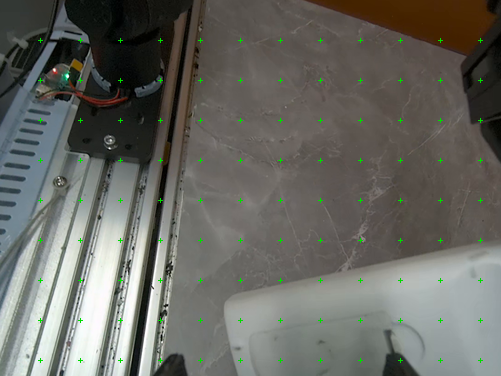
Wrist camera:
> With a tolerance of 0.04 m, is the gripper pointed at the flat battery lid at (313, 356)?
Yes
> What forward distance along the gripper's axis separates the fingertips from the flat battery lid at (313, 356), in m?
0.020
